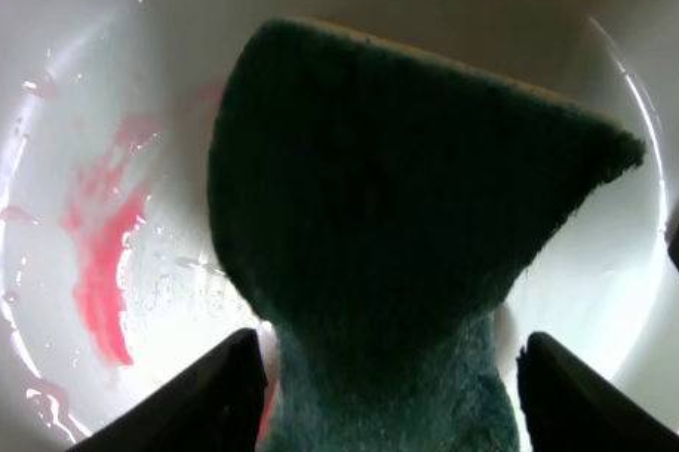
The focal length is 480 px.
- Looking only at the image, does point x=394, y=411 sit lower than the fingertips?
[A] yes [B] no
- [A] yes
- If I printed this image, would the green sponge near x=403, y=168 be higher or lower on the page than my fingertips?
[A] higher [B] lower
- [A] higher
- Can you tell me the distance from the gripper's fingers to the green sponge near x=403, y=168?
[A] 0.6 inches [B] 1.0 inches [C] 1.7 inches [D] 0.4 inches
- [C] 1.7 inches
